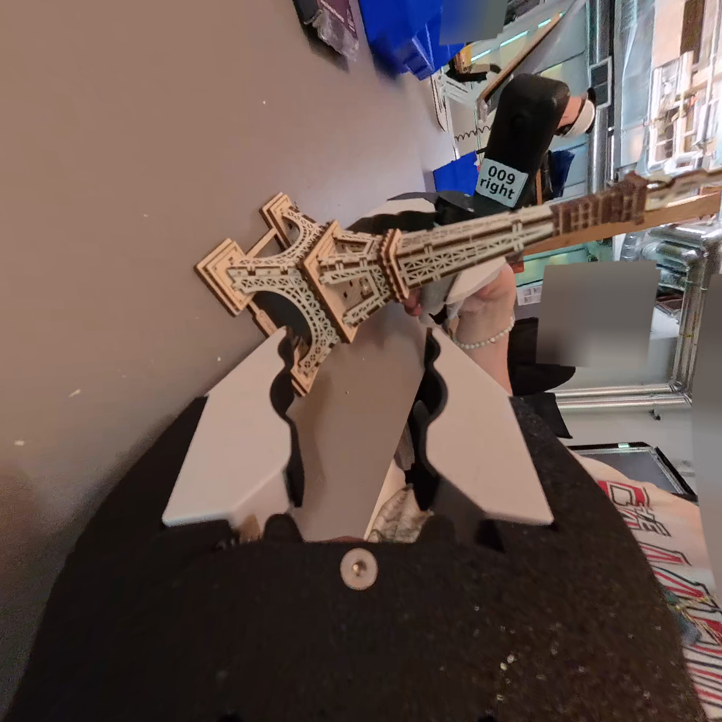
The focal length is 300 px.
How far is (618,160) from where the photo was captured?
15.115 ft

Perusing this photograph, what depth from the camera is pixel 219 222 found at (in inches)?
5.36

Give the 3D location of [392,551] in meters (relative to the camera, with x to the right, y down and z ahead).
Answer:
(0.005, 0.033, 0.052)

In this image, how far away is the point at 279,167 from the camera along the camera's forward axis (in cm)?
18.1

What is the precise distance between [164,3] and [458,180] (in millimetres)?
742

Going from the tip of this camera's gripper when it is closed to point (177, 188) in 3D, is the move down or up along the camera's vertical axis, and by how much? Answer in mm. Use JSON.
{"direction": "up", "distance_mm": 54}

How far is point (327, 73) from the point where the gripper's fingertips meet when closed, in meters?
0.251

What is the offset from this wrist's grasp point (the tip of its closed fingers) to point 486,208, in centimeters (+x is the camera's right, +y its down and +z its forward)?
(10.6, -11.5, 10.4)

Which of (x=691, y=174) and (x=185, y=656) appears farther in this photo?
(x=691, y=174)

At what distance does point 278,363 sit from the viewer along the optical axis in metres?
0.107

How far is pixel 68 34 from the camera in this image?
3.65 inches

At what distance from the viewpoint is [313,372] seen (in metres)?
0.169

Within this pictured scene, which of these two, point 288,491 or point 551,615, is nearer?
point 551,615

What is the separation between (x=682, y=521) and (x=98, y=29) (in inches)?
21.71

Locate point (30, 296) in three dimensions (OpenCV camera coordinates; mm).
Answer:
(-86, -17, 79)

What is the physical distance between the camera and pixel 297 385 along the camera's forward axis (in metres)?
0.166

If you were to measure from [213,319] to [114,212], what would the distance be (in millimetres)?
46

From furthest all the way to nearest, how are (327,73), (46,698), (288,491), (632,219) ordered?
(327,73) > (632,219) > (288,491) > (46,698)

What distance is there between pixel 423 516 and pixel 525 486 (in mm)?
358

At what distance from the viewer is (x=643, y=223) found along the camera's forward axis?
127.46 inches

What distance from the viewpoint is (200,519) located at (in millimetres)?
61

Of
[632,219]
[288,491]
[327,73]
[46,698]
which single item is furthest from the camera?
[327,73]

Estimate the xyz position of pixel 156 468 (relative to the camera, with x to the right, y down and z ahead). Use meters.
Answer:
(-0.048, 0.025, 0.071)

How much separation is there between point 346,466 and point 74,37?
0.737 ft

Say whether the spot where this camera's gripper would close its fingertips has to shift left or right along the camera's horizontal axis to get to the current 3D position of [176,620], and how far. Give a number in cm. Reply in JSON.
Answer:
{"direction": "left", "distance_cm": 2.7}

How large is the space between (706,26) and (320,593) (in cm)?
609.1

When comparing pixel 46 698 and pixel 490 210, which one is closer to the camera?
pixel 46 698
